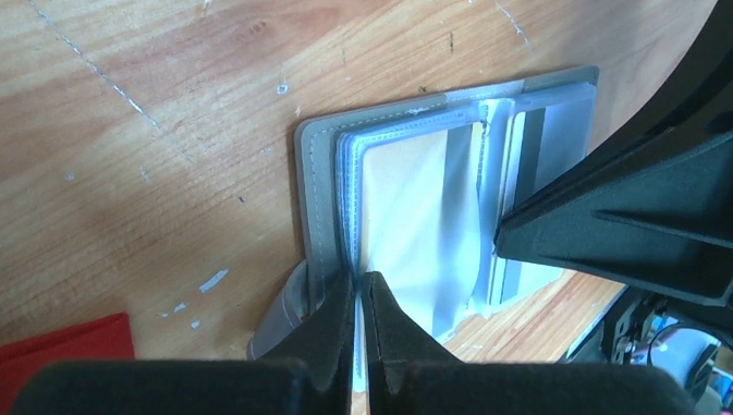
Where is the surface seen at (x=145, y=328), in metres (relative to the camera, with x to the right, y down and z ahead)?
(-0.056, 0.031, 0.118)

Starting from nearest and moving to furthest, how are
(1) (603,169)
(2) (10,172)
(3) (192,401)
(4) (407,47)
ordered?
(3) (192,401)
(2) (10,172)
(4) (407,47)
(1) (603,169)

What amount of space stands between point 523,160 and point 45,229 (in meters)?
0.156

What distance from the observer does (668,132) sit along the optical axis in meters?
0.158

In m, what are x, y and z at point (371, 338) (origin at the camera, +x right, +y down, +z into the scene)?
(0.001, 0.026, 0.093)

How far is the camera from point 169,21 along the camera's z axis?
9.9 cm

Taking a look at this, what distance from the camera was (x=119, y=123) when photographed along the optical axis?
0.099 metres

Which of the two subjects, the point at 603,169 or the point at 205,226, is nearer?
the point at 205,226

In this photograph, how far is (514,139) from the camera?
0.176 meters

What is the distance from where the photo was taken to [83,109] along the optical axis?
9.4 centimetres

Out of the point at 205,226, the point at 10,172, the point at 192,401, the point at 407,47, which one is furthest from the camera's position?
the point at 407,47

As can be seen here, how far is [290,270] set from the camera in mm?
143

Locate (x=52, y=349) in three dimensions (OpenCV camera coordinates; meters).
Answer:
(-0.069, 0.031, 0.101)

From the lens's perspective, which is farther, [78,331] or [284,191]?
[284,191]

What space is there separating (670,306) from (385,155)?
0.372 m

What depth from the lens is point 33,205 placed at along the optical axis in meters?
0.094

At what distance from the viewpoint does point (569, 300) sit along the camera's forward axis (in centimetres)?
29.8

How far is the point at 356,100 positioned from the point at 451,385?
4.50 inches

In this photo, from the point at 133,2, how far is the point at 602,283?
330 millimetres

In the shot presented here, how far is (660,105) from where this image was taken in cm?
17.0

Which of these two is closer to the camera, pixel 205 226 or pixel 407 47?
pixel 205 226

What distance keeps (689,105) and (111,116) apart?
179mm
